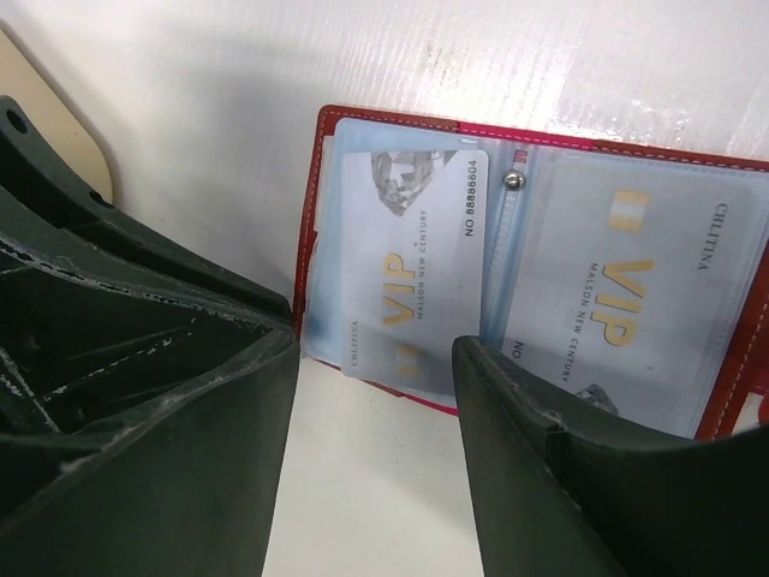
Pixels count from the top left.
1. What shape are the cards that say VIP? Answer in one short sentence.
They are rectangular with rounded corners.
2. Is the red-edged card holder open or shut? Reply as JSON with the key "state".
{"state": "open"}
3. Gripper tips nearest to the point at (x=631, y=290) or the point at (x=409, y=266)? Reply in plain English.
Looking at the point at (x=631, y=290) and the point at (x=409, y=266), the one closer to the robot's fingers is the point at (x=409, y=266).
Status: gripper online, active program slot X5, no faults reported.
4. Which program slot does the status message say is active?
Slot X5
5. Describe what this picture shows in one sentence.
A dark gripper is positioned over a red-edged card holder that lies on a white surface with two silvery VIP cards showing.
